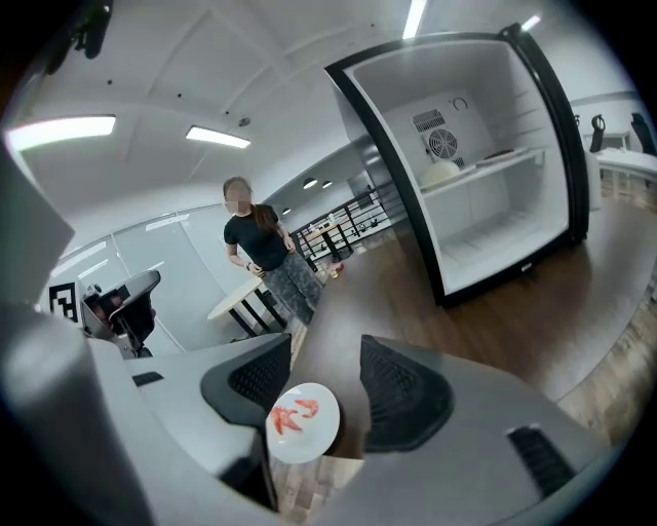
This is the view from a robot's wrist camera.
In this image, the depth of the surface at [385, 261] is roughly 0.612 m.
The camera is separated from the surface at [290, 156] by 3.246 m.
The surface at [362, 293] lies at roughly 0.499 m from the camera.
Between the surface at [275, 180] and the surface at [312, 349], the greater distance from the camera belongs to the surface at [275, 180].
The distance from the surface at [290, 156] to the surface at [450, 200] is 3.932 m.
